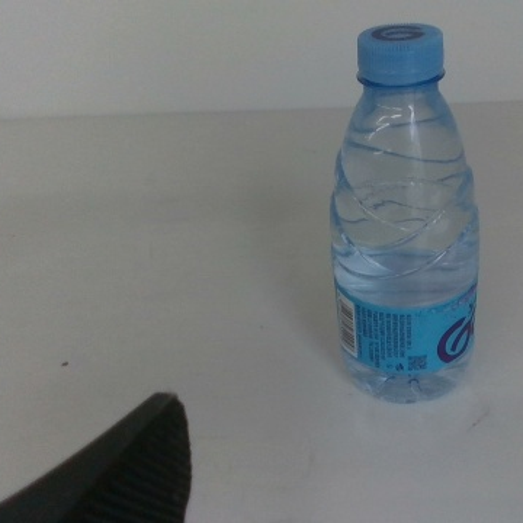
[request] how far is the blue cap at (400, 48) off the gripper centerline, left or right, in millimeters? Answer in JSON. Positive means left.
[reply] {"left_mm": -10}
[request] Give me the in-plane correction for aiming the gripper at the bottle at (403, 205). Answer in millimeters. Answer in JSON. Use signs: + is left and down.
[reply] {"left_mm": -13, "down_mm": -4}
[request] Give the along-axis distance from the fingertip plane to the bottle at (403, 205). Answer in millimeters. Answer in JSON.
[reply] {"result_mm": 142}
